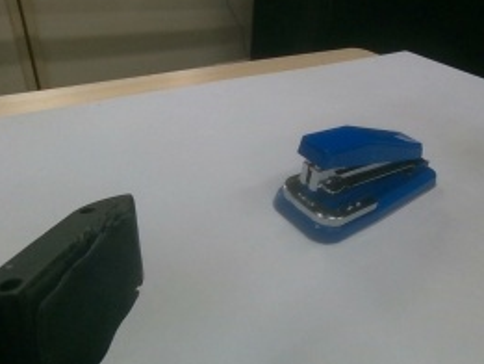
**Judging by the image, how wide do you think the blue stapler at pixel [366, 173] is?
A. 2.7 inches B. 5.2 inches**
A.

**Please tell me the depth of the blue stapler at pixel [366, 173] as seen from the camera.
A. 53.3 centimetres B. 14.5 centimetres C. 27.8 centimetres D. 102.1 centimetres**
C.

